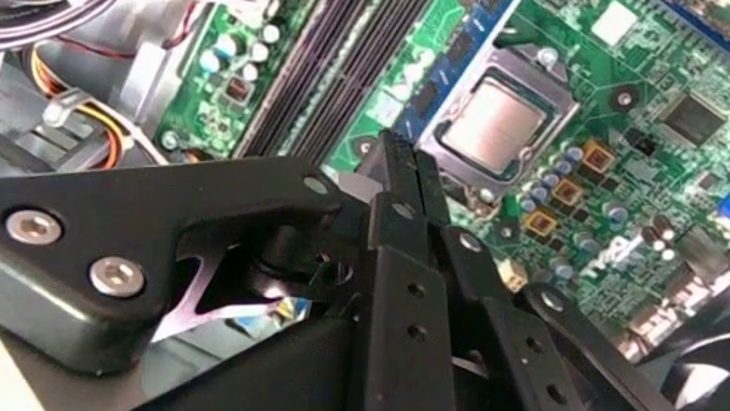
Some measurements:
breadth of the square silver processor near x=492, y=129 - 3.0 centimeters.
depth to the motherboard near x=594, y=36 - 22.3 centimeters.
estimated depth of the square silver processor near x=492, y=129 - 23.7 centimeters.
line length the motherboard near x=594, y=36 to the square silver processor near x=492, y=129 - 5.1 centimeters.
